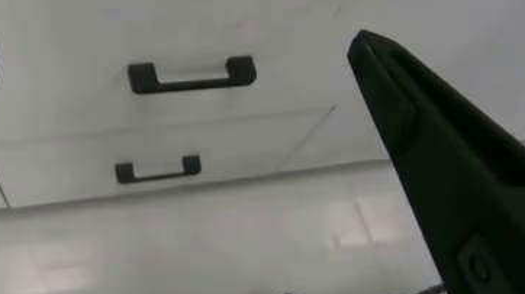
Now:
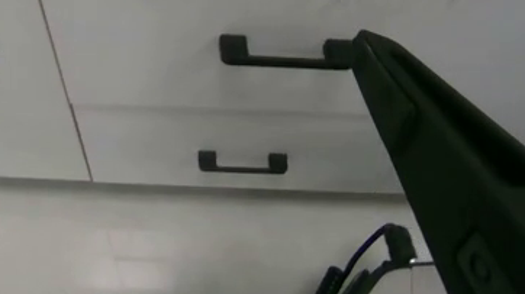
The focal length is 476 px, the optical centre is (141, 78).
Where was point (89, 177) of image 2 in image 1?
[5, 204]
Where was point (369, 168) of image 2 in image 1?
[272, 157]
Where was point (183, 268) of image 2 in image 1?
[112, 275]
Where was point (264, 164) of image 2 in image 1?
[179, 168]
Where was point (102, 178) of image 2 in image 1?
[19, 203]
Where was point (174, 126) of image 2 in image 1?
[89, 148]
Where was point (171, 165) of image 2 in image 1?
[89, 180]
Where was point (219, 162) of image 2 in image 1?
[137, 173]
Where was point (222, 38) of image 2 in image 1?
[130, 67]
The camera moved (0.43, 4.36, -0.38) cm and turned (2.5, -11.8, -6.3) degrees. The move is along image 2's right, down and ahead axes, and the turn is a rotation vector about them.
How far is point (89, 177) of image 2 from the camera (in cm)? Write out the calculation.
Match in image 1: (5, 204)
Lens distortion: small
With the camera's turn undone = (5, 204) rotated by (-2.5, 11.8, 6.3) degrees = (92, 211)
Parallax in y = 211 - 177 = 34 px
Pixels from centre = 211 - 78 = 133 px
Depth = (focal length * move down - pixels from centre * move ahead) / parallax = (476 * 4.36 - 133 * (-0.38)) / 34 = (2075.36 - (-50.54)) / 34 = 2125.9 / 34 = 62.5 cm
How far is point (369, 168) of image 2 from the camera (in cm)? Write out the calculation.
Match in image 1: (272, 157)
Lens distortion: small
With the camera's turn undone = (272, 157) rotated by (-2.5, 11.8, 6.3) degrees = (375, 207)
Parallax in y = 207 - 168 = 39 px
Pixels from centre = 207 - 78 = 129 px
Depth = (focal length * move down - pixels from centre * move ahead) / parallax = (476 * 4.36 - 129 * (-0.38)) / 39 = (2075.36 - (-49.02)) / 39 = 2124.38 / 39 = 54.5 cm
